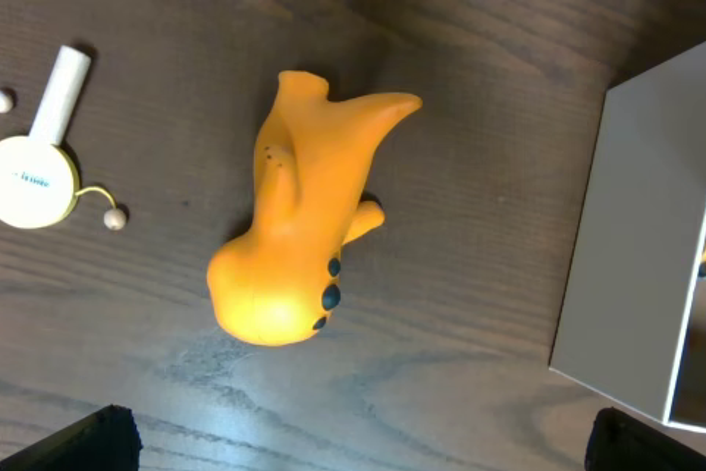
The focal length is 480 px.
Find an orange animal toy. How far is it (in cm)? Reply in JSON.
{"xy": [275, 266], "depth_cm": 22.6}
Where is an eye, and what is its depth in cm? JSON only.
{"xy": [330, 294], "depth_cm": 23.5}
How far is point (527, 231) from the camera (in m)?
0.308
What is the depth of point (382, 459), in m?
0.303
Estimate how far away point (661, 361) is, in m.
0.214
